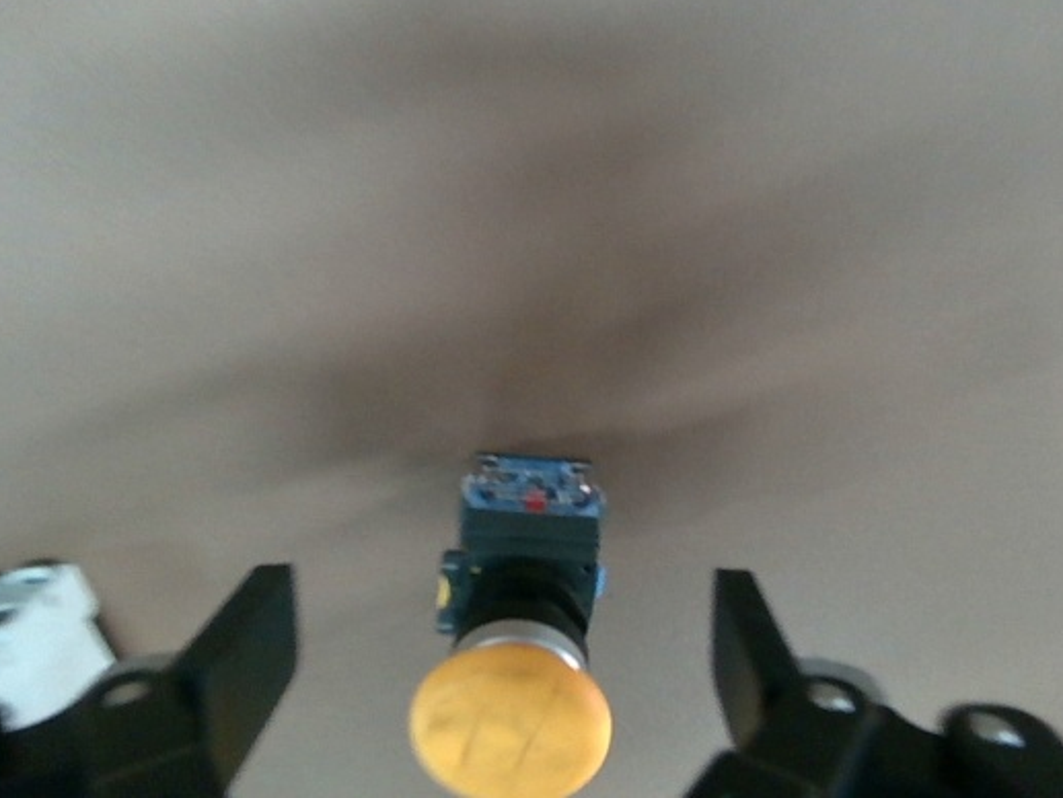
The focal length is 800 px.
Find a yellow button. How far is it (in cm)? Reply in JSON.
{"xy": [506, 724], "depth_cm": 14.7}
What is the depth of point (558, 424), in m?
0.21
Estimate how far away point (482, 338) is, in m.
0.20
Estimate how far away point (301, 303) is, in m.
0.20
